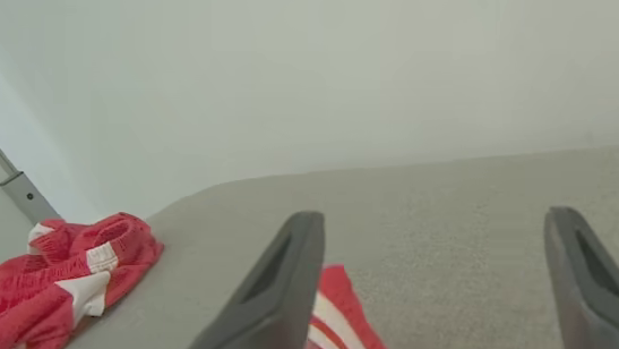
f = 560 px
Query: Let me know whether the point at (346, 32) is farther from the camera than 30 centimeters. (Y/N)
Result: Y.
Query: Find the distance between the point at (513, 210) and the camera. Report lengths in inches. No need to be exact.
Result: 12 inches.
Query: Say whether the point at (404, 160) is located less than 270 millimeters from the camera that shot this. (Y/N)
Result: N.
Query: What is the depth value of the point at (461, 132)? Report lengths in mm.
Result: 586 millimeters.
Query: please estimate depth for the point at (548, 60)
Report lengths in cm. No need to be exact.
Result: 49 centimeters.
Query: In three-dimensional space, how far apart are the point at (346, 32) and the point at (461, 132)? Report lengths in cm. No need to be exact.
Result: 16 centimeters.
